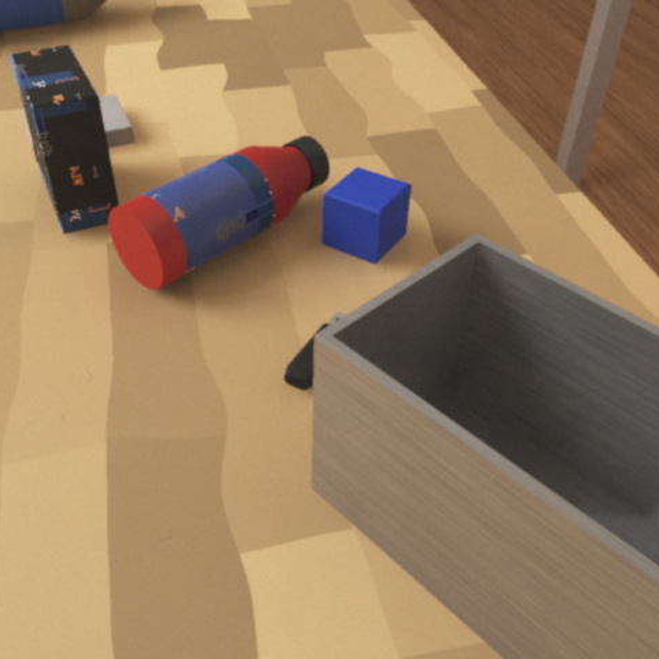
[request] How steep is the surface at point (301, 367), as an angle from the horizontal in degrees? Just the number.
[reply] 4
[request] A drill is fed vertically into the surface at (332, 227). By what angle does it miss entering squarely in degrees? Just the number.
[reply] 90
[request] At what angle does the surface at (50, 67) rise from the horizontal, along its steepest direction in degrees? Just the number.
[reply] 0
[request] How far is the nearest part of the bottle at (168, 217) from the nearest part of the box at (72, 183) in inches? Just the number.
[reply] 1.3
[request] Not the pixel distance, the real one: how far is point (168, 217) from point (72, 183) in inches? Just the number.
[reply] 3.1
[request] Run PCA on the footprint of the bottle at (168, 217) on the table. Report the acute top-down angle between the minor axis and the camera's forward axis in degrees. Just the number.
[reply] 46
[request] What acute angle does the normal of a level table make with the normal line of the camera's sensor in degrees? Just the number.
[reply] 48
